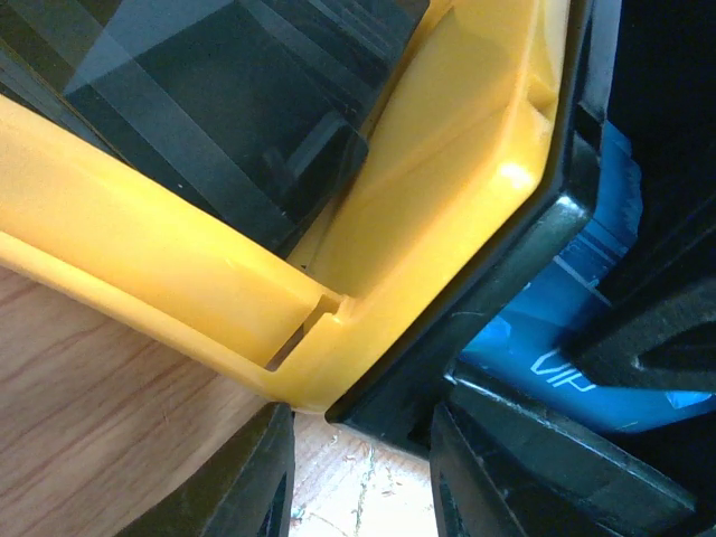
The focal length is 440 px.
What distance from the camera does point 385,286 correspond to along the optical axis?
78mm

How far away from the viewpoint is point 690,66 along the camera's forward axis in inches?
7.04

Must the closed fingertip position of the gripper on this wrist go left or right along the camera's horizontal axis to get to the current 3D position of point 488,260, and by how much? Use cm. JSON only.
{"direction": "right", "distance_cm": 2.1}

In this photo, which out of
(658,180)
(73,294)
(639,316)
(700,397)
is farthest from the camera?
(658,180)

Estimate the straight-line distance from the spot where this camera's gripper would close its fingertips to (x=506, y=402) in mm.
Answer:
33

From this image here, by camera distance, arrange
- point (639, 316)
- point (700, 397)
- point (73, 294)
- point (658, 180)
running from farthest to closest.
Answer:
point (658, 180) > point (700, 397) > point (639, 316) > point (73, 294)

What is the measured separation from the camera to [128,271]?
76 mm

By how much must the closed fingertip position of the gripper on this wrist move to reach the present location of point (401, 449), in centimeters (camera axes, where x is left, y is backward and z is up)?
(-0.9, -0.5, -0.6)

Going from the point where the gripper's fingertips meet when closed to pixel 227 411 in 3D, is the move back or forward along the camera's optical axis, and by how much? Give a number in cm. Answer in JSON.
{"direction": "forward", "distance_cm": 1.8}

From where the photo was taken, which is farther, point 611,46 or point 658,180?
point 658,180

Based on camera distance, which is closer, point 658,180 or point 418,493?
point 418,493

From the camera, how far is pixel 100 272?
76 millimetres

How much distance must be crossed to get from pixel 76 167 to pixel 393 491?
11.5cm

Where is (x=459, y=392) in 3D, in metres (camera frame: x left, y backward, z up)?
(-0.022, -0.092, -0.026)

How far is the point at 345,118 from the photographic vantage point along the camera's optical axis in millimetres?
136

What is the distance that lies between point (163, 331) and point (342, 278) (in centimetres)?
3.7

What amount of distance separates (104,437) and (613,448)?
12.3 cm

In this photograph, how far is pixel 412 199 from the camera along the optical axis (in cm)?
8.5

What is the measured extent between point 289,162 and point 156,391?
69mm

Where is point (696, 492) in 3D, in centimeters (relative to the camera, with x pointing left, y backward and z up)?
(-9.4, -11.9, -6.1)

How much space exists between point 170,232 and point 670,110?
0.681 ft

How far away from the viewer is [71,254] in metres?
0.074

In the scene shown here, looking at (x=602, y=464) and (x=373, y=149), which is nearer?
(x=602, y=464)

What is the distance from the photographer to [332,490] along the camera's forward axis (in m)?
0.120

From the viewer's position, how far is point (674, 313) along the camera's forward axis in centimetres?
9.4

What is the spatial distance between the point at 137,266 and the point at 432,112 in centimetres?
7.2

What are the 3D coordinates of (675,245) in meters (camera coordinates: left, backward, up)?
(-0.073, -0.099, 0.006)
